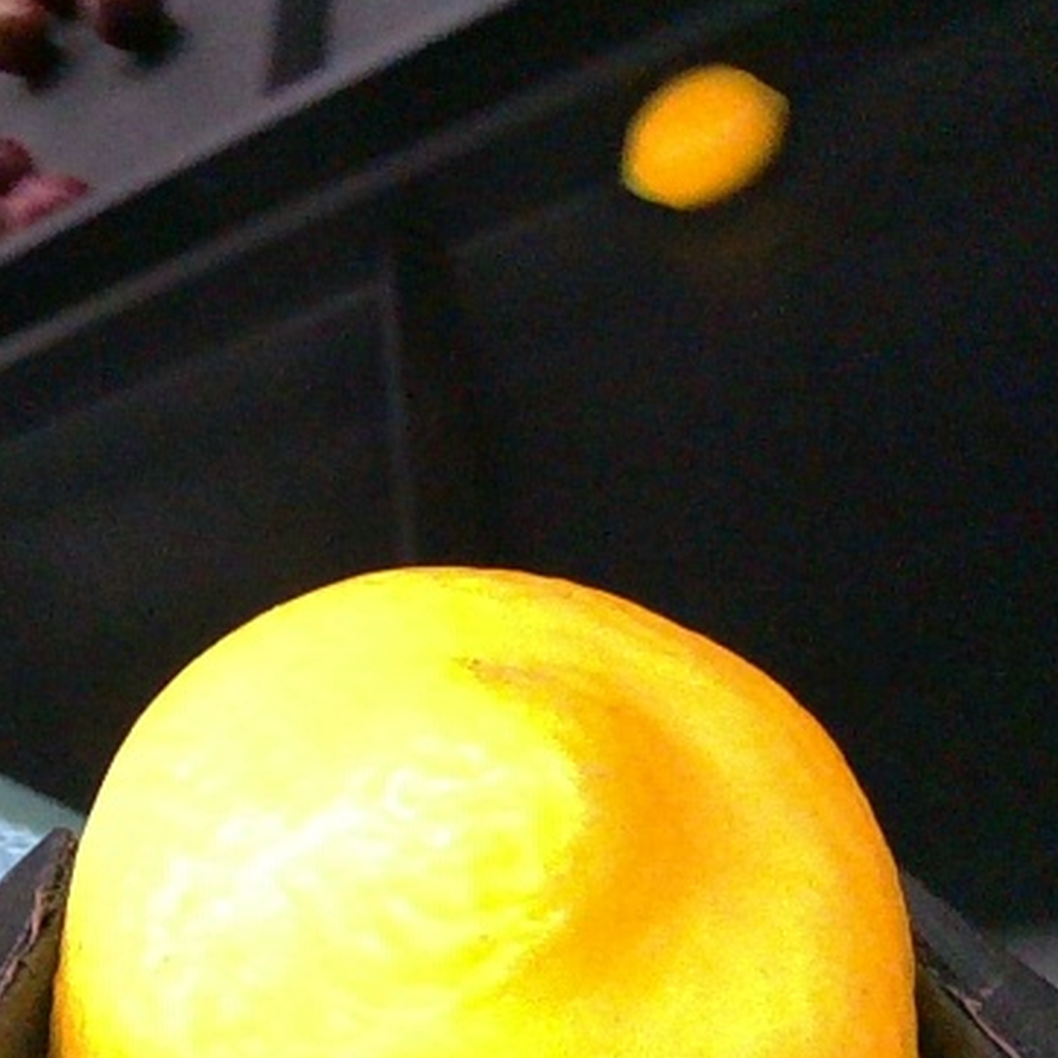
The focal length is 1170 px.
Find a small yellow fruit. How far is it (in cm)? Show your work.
Position in the image: (702, 138)
Endpoints: (670, 205), (738, 69)
Size in pixels = sqrt((738 - 670)^2 + (205 - 69)^2) = 152 px
Physical size ≈ 8.5 cm
Depth = focal length * physical size / size in pixels = 1170 * 8.5 / 152 = 65.4 cm
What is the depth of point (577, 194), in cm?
73.6
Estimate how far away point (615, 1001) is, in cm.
6.4
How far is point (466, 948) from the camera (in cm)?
6.3
